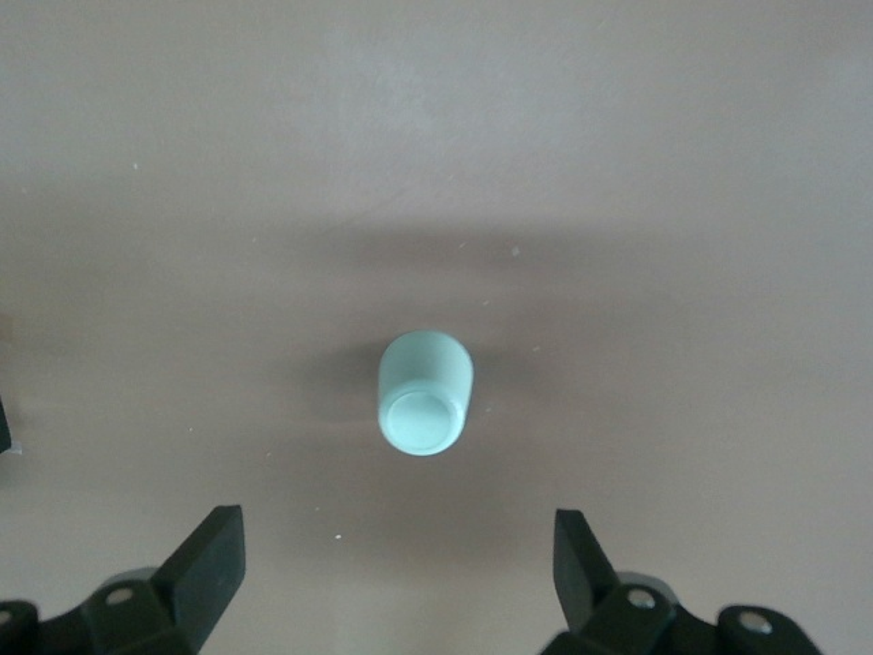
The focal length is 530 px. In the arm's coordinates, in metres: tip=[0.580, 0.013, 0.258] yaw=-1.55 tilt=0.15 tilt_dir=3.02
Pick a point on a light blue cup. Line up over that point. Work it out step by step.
Light blue cup: pixel (426, 369)
Spot straight below the gripper: (429, 317)
Offset right in the image ≈ 0.000 m
Offset up in the image ≈ -0.022 m
Image right, in the arm's axes = (cos(yaw), sin(yaw)) = (cos(-1.55), sin(-1.55)) = (0.021, -1.000)
Image up, in the arm's axes = (-sin(yaw), cos(yaw)) = (1.000, 0.021)
Move = offset right × image right + offset up × image up = 0.000 × (0.021, -1.000) + (-0.022) × (1.000, 0.021) = (-0.022, 0.000) m
New position = tip + move = (0.580, 0.013) + (-0.022, 0.000) = (0.558, 0.013) m
Length of the move = √((-0.022)² + 0.000²) = 0.022 m
Lined up before the move (within 0.02 m)? 0.022 ≥ 0.02, so no
